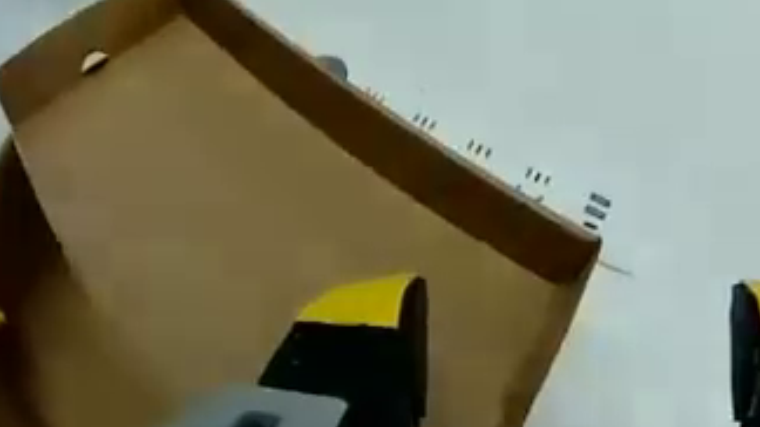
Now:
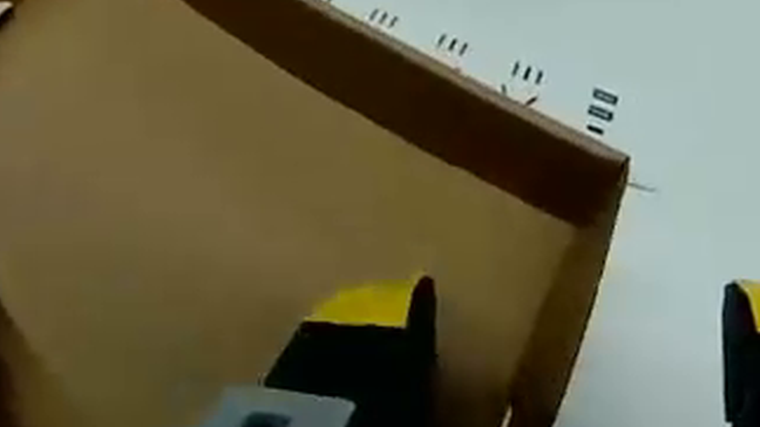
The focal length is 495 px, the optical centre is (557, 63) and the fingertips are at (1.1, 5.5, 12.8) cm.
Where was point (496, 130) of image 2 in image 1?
[497, 208]
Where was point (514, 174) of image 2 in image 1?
[510, 243]
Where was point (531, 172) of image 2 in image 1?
[523, 243]
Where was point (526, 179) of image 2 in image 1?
[519, 248]
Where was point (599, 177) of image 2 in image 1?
[576, 252]
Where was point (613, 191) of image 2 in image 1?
[586, 264]
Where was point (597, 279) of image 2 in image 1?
[564, 329]
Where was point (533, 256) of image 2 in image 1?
[519, 306]
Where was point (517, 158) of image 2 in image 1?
[512, 231]
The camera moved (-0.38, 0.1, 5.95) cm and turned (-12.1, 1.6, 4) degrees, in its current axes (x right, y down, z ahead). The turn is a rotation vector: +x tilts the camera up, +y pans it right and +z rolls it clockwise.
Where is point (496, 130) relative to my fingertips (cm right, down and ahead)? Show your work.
In image 1: (497, 208)
Lens distortion: too large to triangulate
Depth ≈ 14.5 cm
Right of the camera = (x − centre x) × depth / focal length = (496 − 557) × 14.5 / 495 = -1.8 cm
Down from the camera = (y − centre y) × depth / focal length = (130 − 63) × 14.5 / 495 = 2.0 cm
Offset = (right, down, depth) − fingertips = (-1.8, 2.0, 14.5) − (1.1, 5.5, 12.8) = (-2.9, -3.5, 1.7) cm
If I closed now, would that point be between the fingertips? no
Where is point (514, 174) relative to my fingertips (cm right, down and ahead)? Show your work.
In image 1: (510, 243)
Lens distortion: too large to triangulate
Depth ≈ 15.0 cm
Right of the camera = (x − centre x) × depth / focal length = (514 − 557) × 15.0 / 495 = -1.3 cm
Down from the camera = (y − centre y) × depth / focal length = (174 − 63) × 15.0 / 495 = 3.4 cm
Offset = (right, down, depth) − fingertips = (-1.3, 3.4, 15.0) − (1.1, 5.5, 12.8) = (-2.4, -2.1, 2.2) cm
If I closed now, would that point be between the fingertips? no
